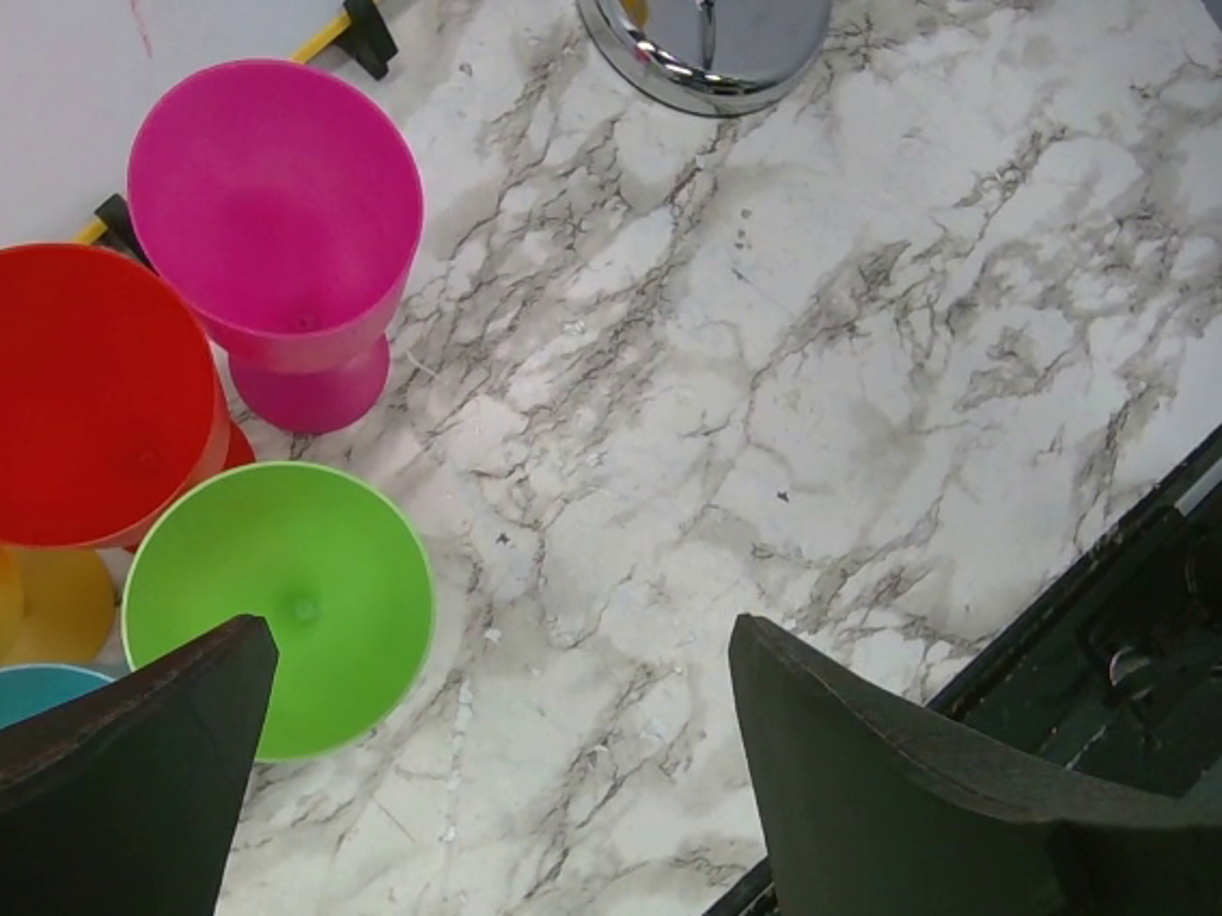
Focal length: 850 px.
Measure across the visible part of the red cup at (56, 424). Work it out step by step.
Physical span: about 8.4 cm
Opposite edges: (56, 244), (56, 546)
Span in pixels = 546 - 244 = 302 px
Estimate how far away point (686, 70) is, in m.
0.458
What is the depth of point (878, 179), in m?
0.482
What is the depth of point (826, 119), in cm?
47.8
